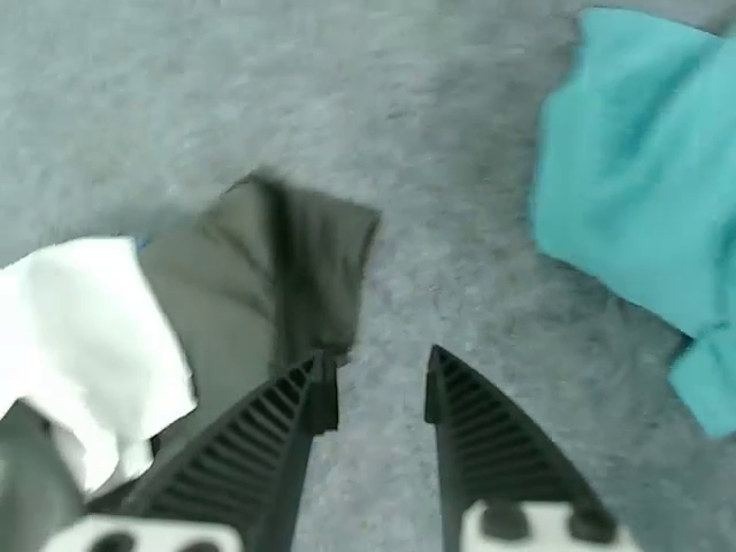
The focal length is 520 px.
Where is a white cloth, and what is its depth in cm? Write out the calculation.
Position in the image: (93, 355)
Opposite edges: (33, 253), (134, 478)
Apparent span = sqrt((134 - 33)**2 + (478 - 253)**2) = 247 px
Physical span ~ 11.5 cm
Distance from the camera = focal length * physical span / apparent span = 520 * 11.5 / 247 = 24.2 cm
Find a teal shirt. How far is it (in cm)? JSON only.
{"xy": [635, 194], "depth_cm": 24.7}
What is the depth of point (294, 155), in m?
0.287
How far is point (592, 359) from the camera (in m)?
0.257
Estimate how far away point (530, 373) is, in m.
0.261
